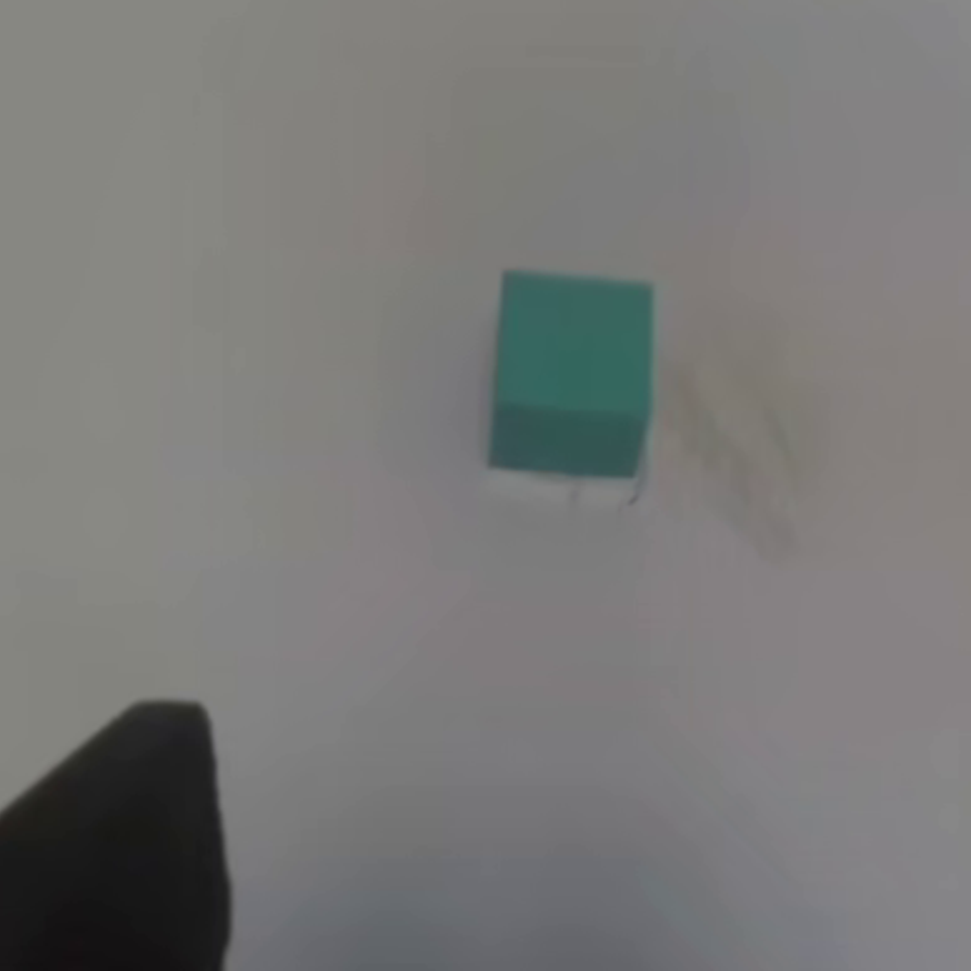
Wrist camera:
Question: How far away from the fingertips is the teal cube? Use metres.
Answer: approx. 0.259 meters

